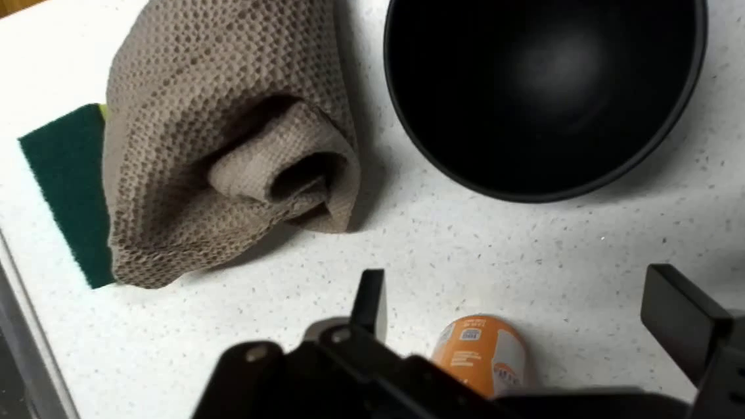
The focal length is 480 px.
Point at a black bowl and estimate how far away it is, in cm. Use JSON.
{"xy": [541, 86], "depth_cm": 23.9}
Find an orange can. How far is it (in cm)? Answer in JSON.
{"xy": [480, 354], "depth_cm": 24.5}
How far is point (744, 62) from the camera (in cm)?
22.3
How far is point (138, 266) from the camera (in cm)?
27.3
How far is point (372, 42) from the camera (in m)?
0.26
